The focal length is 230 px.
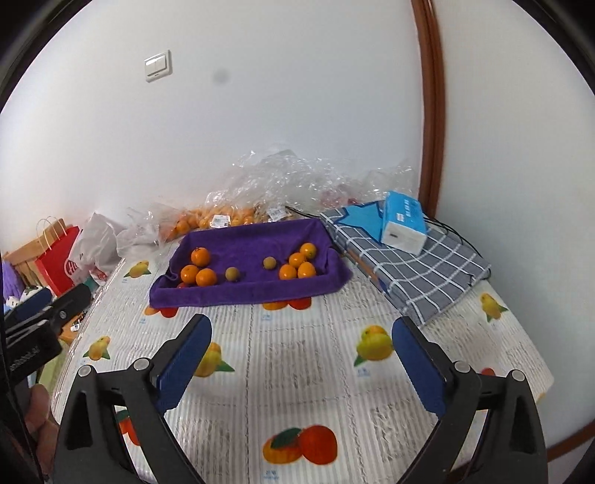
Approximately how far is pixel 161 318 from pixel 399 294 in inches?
16.16

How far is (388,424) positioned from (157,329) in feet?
1.265

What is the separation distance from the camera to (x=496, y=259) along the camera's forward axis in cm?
44.1

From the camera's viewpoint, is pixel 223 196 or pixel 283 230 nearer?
pixel 283 230

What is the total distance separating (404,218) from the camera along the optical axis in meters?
0.423

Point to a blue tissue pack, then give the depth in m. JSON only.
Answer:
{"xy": [404, 222], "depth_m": 0.415}

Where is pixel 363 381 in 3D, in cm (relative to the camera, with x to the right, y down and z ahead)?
(7.7, 16.3, 25.1)

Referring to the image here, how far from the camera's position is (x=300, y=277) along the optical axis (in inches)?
15.44

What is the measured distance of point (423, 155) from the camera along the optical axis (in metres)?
0.627

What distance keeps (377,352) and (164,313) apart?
1.208 ft

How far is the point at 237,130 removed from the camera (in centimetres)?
55.8

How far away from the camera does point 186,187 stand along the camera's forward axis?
24.75 inches

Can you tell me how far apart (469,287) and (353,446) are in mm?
323

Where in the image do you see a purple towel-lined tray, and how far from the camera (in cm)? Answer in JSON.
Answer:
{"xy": [253, 294], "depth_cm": 36.9}

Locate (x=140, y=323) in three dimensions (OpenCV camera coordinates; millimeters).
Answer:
(-304, 132, 338)

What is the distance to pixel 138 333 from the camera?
0.320 metres

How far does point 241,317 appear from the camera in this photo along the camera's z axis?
1.173 feet

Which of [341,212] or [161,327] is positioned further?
[341,212]

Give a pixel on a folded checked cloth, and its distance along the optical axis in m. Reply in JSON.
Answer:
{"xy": [409, 268], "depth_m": 0.392}

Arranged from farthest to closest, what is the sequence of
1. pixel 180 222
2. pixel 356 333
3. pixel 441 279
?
1. pixel 180 222
2. pixel 441 279
3. pixel 356 333
